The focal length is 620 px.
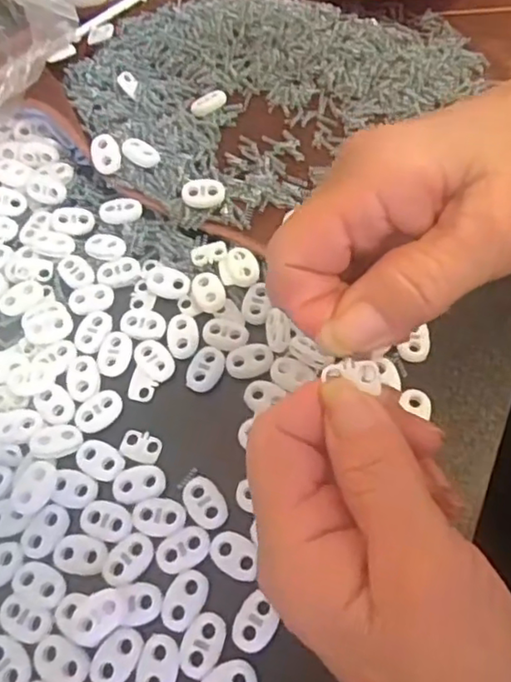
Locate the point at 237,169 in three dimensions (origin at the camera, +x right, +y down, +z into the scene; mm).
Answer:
(-10, -97, 346)

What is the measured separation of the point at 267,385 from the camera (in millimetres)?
290

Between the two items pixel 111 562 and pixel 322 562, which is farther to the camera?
pixel 111 562

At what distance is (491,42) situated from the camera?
37.1 centimetres

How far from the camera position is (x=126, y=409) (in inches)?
11.60

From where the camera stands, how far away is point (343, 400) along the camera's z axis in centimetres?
18.9

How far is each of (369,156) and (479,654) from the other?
134 mm

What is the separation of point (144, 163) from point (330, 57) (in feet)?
0.435

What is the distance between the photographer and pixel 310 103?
0.361m

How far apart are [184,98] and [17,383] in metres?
0.198

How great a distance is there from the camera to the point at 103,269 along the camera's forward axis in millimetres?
324

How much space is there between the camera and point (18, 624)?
0.843 ft

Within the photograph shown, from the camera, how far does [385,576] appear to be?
0.524 feet

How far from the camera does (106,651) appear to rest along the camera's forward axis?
0.822 ft

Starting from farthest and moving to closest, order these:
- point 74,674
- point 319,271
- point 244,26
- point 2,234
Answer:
point 244,26, point 2,234, point 74,674, point 319,271

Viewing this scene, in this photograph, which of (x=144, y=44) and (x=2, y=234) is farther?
(x=144, y=44)

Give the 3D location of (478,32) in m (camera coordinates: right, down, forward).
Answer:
(0.140, -0.194, 0.376)

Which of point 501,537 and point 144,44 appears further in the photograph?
point 501,537

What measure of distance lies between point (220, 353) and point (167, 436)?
0.046 m

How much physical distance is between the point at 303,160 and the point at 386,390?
0.616 feet

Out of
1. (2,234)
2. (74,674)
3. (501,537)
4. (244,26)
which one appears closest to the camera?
(74,674)

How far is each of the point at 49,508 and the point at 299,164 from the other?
21.6cm

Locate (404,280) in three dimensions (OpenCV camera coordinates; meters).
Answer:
(0.044, -0.018, 0.180)
